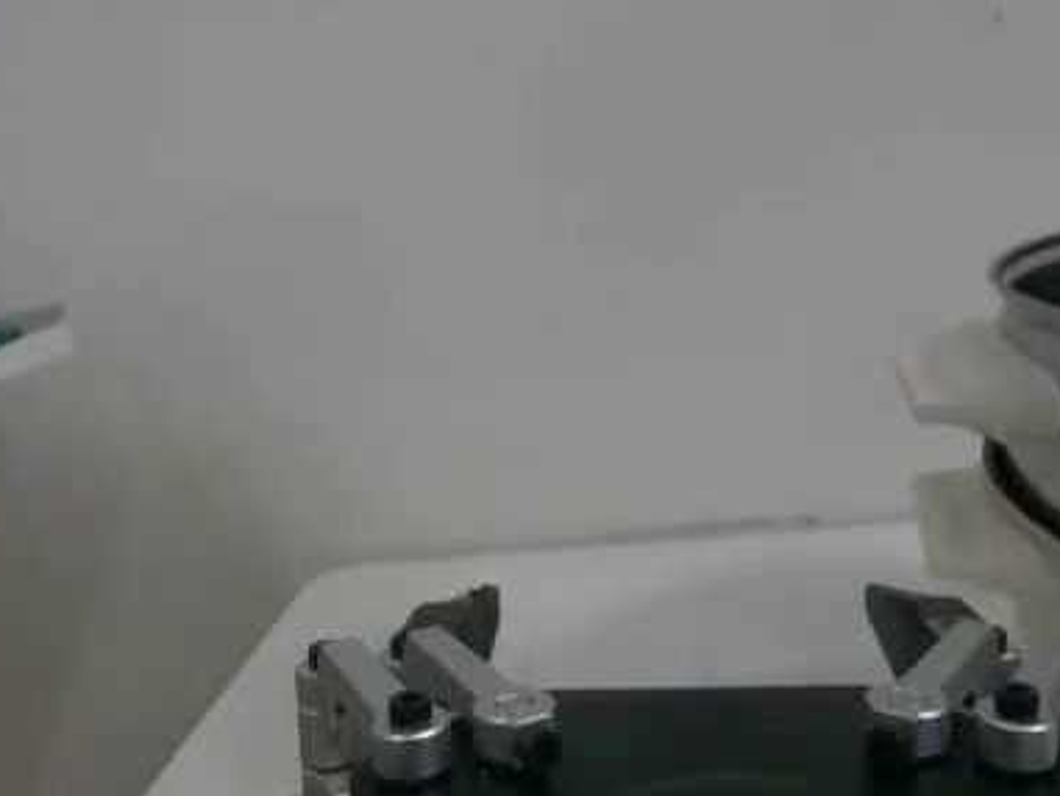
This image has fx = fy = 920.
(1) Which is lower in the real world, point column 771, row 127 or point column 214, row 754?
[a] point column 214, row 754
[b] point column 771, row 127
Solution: a
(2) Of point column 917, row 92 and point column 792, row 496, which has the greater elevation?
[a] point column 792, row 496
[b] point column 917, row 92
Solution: b
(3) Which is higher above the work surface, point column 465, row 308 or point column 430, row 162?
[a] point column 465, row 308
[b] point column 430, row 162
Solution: b
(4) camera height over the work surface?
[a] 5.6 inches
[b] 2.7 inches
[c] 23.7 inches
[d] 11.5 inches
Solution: d
